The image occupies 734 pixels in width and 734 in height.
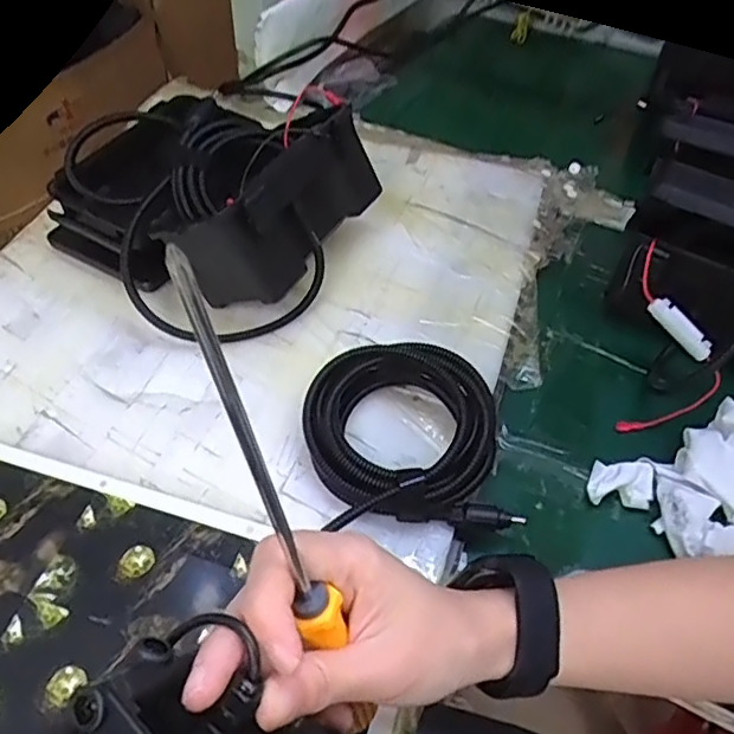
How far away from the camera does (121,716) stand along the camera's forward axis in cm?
19.4

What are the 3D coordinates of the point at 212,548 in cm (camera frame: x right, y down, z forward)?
(-9.4, 11.1, 41.0)

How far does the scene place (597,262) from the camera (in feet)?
2.004

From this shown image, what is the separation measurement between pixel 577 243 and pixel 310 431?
1.094 feet

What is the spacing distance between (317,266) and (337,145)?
0.314 feet

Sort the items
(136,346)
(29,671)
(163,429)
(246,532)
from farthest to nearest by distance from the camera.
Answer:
1. (136,346)
2. (163,429)
3. (246,532)
4. (29,671)

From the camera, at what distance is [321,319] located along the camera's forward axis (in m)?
0.536

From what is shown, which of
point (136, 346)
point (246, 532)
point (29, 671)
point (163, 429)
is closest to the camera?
point (29, 671)

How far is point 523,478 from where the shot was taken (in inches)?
18.42

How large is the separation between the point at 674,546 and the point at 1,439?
17.69 inches

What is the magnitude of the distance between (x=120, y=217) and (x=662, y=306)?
0.415 metres

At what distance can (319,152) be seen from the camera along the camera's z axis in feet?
1.668

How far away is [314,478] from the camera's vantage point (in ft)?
1.453

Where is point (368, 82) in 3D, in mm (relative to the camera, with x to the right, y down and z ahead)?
(2, -359, 846)

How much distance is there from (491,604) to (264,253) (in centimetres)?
28.5

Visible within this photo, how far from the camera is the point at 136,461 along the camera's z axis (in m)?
0.448

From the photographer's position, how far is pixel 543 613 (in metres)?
0.305

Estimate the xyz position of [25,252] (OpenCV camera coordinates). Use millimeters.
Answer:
(-294, -98, 577)

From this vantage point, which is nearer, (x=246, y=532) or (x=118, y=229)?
(x=246, y=532)

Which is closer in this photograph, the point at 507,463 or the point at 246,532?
the point at 246,532

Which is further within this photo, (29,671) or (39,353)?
(39,353)

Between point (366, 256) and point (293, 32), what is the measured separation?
0.326 m

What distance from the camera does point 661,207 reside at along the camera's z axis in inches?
19.57
